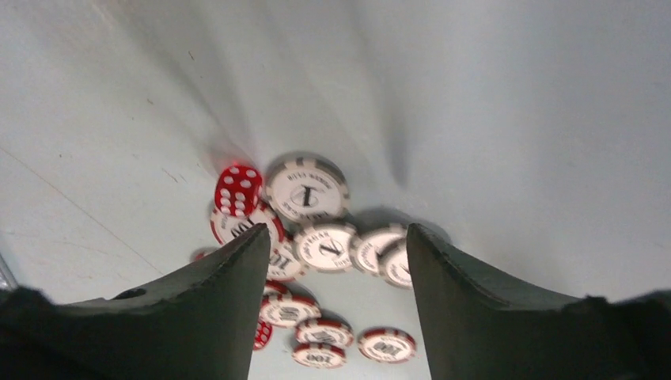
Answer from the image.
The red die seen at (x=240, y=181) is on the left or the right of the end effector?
left
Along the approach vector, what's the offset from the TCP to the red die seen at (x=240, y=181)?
0.017 m
